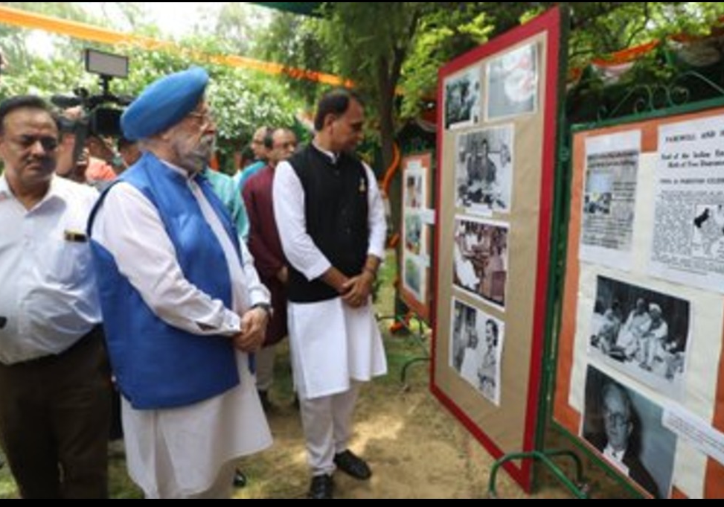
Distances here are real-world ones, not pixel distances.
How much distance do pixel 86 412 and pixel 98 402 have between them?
0.17 ft

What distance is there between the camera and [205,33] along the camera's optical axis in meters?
14.2

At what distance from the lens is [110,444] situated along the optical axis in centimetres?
340

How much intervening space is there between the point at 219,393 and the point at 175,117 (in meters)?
0.91

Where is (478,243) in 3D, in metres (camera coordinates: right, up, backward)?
(0.65, 0.06, -3.14)

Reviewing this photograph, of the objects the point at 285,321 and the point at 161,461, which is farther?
the point at 285,321

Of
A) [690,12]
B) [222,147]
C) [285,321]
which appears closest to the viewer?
[285,321]

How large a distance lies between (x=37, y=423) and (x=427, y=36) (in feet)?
14.0

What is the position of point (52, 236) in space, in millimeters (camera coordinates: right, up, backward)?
(-1125, 62, -2052)

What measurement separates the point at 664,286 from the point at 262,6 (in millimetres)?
3692

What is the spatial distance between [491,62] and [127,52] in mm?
10067

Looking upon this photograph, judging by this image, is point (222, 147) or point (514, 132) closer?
point (514, 132)

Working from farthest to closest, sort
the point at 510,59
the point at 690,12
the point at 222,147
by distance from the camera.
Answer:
the point at 222,147 → the point at 690,12 → the point at 510,59

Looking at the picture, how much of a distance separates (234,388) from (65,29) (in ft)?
30.4

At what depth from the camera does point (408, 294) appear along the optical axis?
5239 mm

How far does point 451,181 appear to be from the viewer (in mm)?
3473

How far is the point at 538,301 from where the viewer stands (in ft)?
8.61

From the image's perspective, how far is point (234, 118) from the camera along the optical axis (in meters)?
11.1

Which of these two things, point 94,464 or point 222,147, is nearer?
point 94,464

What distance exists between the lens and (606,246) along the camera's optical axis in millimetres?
2280

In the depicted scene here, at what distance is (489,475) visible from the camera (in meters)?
3.00

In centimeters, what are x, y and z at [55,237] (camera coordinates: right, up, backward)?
(-112, 6, -206)

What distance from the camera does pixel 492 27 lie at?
4.60 m
